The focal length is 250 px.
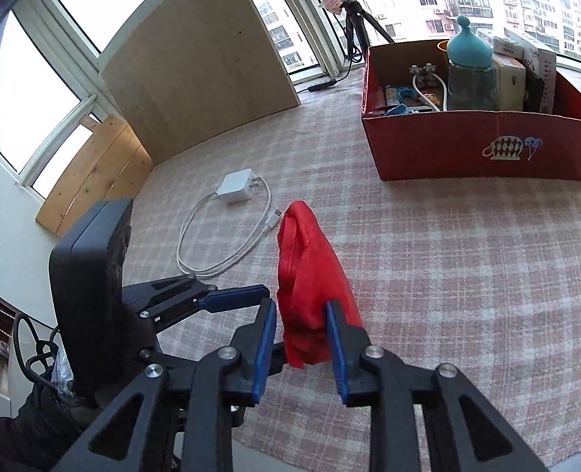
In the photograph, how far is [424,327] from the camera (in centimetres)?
18.5

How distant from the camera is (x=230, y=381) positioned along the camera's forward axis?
0.224 ft

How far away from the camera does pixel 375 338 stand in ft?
0.66

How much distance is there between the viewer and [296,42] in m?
0.47

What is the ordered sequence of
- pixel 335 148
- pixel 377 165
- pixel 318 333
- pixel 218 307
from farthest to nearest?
pixel 335 148 → pixel 377 165 → pixel 218 307 → pixel 318 333

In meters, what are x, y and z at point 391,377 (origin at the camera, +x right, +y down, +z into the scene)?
(0.031, 0.044, 0.063)

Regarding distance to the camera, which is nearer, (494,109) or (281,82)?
(494,109)

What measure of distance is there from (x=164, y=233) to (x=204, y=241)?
0.477 ft

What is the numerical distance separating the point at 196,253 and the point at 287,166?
206mm

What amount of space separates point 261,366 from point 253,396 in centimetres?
1.3

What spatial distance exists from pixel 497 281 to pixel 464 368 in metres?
0.09

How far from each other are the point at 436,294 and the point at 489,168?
162 mm

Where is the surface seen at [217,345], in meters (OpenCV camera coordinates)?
(-0.091, 0.134, 0.275)

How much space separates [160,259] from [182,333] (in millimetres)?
174

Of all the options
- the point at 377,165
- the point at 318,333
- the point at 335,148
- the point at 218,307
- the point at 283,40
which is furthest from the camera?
the point at 283,40

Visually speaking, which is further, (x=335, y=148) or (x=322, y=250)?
(x=335, y=148)

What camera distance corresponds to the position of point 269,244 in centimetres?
32.3

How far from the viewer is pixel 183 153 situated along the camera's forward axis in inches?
27.38

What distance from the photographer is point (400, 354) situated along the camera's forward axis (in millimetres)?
183

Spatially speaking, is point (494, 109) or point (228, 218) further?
point (228, 218)

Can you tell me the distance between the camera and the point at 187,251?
0.40 meters

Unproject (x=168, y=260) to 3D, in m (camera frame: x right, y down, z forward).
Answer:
(-0.221, 0.044, 0.409)

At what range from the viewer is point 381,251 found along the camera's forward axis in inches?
9.61
